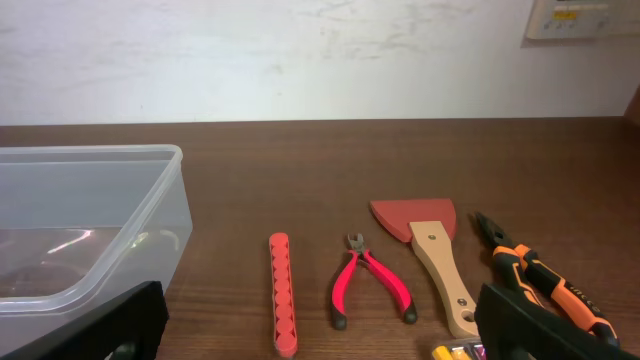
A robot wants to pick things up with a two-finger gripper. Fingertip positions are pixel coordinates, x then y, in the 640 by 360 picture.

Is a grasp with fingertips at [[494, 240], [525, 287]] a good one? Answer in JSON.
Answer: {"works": false, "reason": "too_narrow"}

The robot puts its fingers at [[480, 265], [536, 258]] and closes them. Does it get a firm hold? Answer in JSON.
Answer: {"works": true}

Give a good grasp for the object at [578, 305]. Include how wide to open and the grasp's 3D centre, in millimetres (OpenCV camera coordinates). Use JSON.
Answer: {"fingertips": [[478, 284], [549, 260]], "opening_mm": 83, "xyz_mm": [184, 87, 299]}

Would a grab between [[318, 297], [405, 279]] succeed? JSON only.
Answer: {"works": true}

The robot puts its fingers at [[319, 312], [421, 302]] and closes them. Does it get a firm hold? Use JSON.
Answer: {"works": true}

